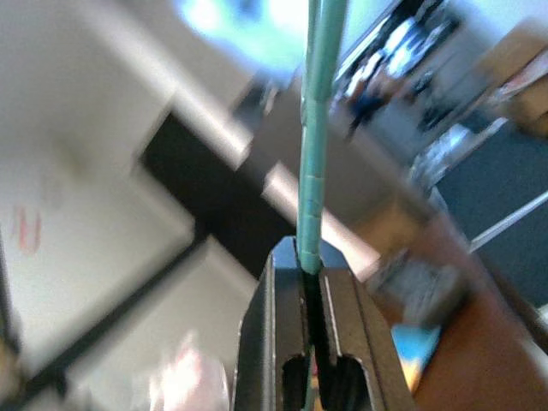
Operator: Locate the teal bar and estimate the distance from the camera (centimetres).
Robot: (316, 128), 7.8 centimetres
